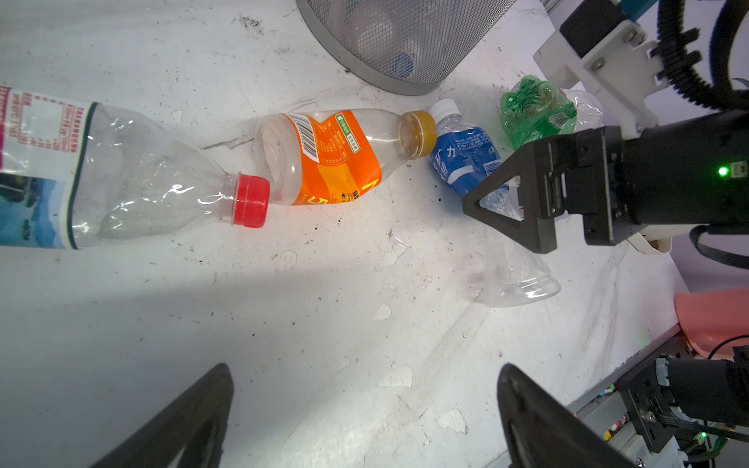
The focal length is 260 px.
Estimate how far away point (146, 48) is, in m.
0.202
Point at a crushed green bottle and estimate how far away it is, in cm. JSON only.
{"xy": [536, 111], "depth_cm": 32.4}
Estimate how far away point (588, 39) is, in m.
0.168
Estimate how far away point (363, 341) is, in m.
0.199
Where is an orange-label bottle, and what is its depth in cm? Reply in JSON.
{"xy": [341, 171], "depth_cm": 20.9}
